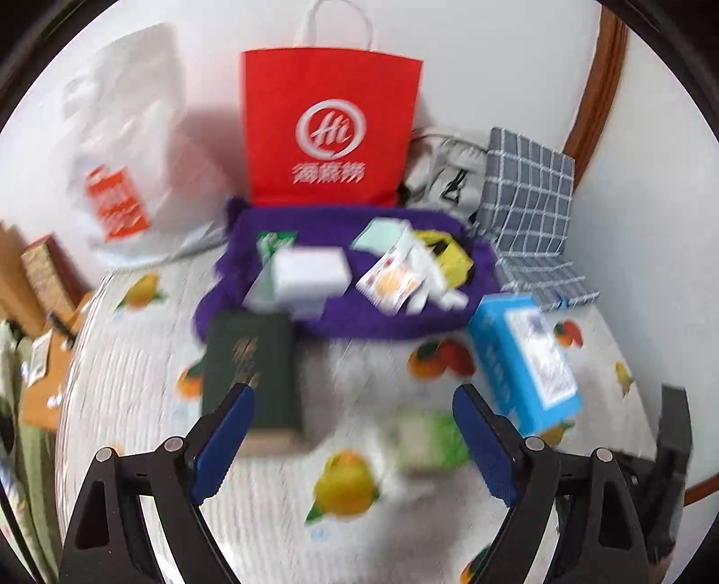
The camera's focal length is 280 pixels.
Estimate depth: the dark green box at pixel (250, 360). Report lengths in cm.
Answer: 20.3
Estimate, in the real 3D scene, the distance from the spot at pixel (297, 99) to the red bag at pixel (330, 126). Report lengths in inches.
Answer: 2.3
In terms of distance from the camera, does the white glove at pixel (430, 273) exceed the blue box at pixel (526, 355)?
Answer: Yep
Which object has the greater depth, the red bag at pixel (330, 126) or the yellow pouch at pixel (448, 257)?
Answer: yellow pouch
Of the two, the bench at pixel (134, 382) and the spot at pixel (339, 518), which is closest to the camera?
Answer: spot at pixel (339, 518)
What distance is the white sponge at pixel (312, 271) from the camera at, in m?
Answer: 0.299
